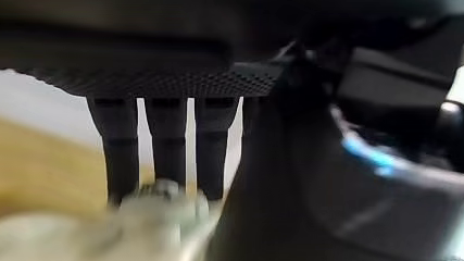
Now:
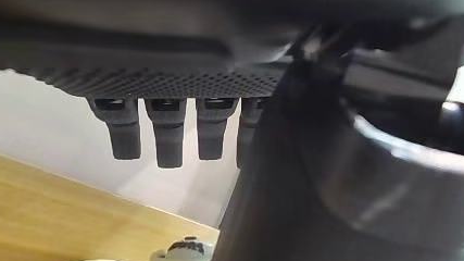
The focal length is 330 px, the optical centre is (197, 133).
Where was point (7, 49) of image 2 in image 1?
on the gripper
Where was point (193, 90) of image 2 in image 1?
on the gripper
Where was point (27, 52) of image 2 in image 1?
on the gripper
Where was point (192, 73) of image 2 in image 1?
on the gripper
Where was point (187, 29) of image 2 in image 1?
on the gripper
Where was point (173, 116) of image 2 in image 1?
on the gripper
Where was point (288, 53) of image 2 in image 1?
on the gripper
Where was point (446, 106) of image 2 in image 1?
on the gripper
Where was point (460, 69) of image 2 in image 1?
on the gripper
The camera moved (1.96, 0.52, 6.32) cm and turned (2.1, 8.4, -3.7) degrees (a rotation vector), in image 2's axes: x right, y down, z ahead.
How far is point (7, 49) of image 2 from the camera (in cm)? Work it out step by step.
Same point in image 1: it moves with the camera, so can't triangulate
Estimated depth ≈ 6.0 cm
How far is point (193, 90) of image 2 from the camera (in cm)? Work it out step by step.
Same point in image 1: it moves with the camera, so can't triangulate
Estimated depth ≈ 8.7 cm
